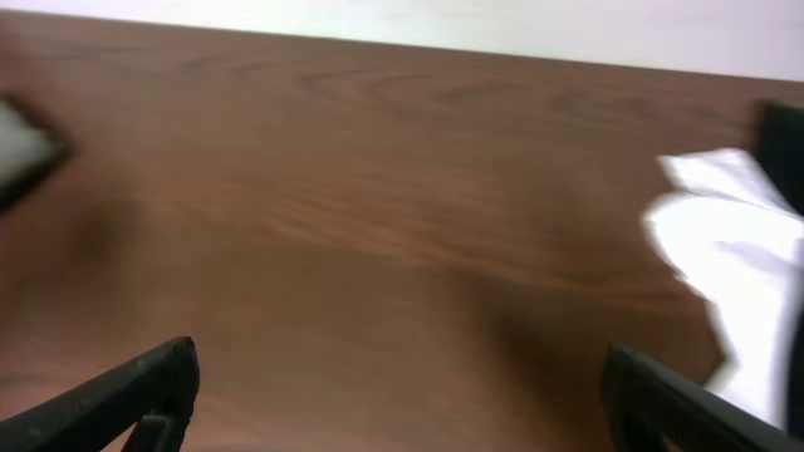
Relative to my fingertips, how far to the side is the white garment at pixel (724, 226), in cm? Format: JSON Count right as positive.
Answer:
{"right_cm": 29.2}
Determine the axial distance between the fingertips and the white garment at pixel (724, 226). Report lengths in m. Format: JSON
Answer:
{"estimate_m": 0.260}
